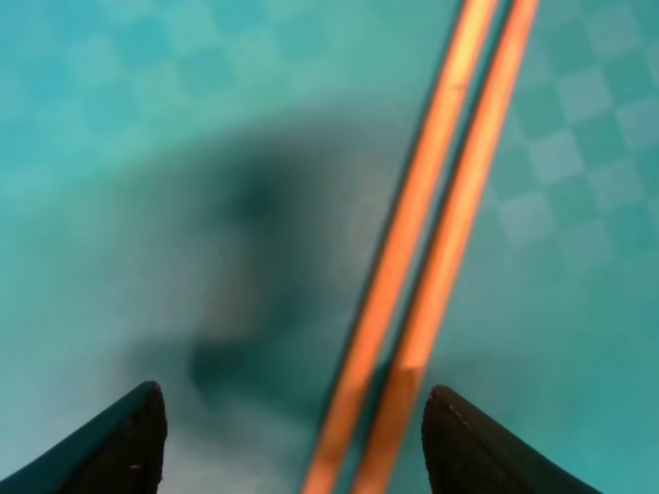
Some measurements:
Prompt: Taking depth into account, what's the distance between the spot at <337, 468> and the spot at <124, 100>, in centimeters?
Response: 10.7

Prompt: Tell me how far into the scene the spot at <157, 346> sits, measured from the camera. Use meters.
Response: 0.109

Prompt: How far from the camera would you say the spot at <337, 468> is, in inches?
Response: 4.5

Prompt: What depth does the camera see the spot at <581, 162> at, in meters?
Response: 0.120

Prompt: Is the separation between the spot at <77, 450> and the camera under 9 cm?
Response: yes

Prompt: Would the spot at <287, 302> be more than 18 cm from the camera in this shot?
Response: no

